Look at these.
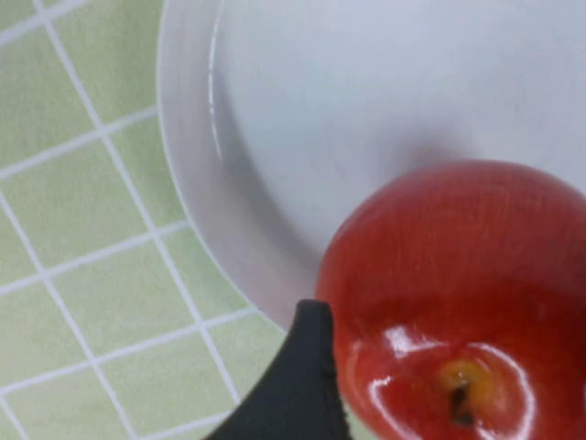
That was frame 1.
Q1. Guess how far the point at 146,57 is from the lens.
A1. 19.2 centimetres.

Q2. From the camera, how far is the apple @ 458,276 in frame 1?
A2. 11.3 centimetres.

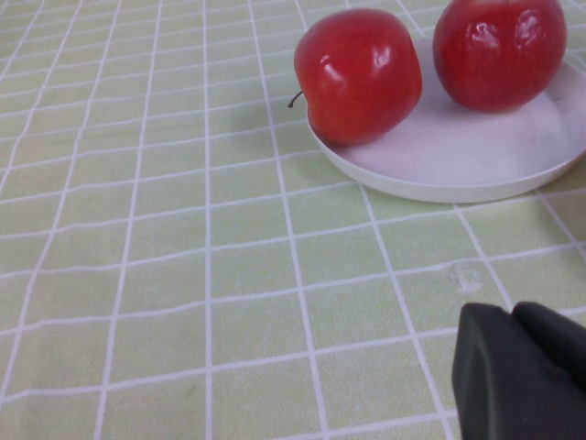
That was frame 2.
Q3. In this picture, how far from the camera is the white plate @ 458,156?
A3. 34.8 centimetres.

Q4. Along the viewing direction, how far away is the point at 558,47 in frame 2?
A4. 32.9 centimetres.

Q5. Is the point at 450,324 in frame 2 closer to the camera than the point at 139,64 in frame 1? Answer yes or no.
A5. No.

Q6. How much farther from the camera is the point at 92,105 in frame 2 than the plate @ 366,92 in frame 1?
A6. 27.3 centimetres.

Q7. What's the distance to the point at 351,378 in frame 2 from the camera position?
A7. 24.5 centimetres.

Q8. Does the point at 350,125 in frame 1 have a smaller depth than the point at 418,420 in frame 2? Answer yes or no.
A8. Yes.

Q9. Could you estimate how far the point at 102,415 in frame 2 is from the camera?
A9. 24.7 centimetres.

